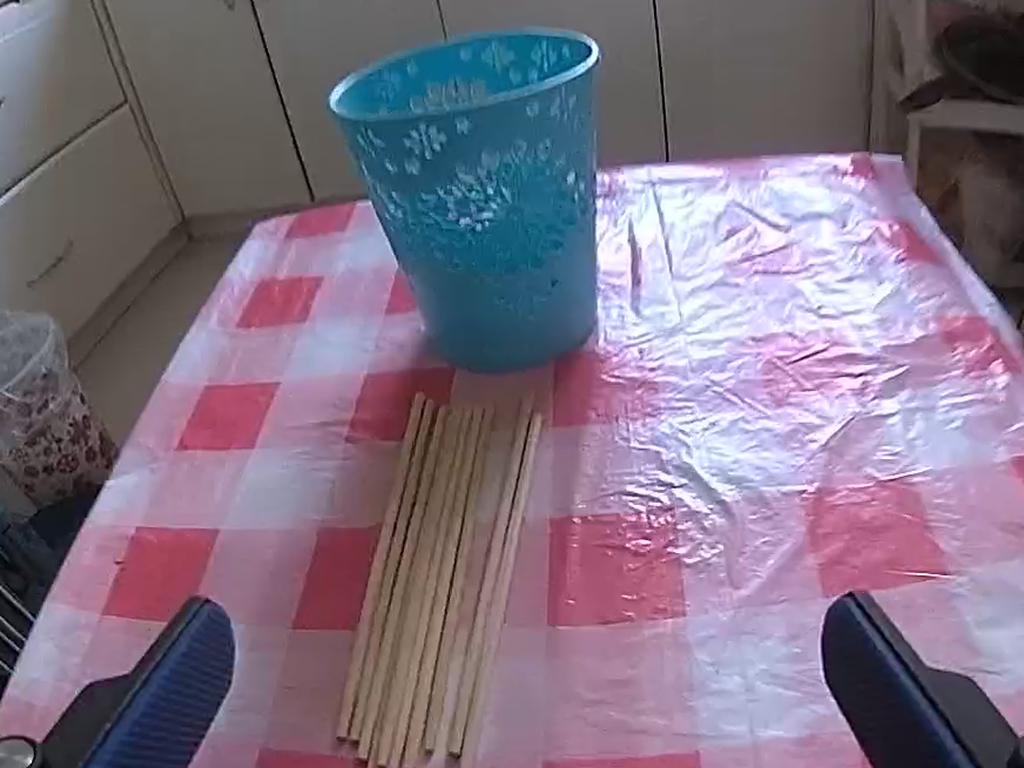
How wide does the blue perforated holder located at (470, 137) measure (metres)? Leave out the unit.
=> 0.109
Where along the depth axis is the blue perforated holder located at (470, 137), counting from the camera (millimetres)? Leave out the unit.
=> 288
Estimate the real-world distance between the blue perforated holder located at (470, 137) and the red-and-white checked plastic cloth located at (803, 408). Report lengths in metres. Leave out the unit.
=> 0.200
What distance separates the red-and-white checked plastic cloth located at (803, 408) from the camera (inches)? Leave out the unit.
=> 13.1
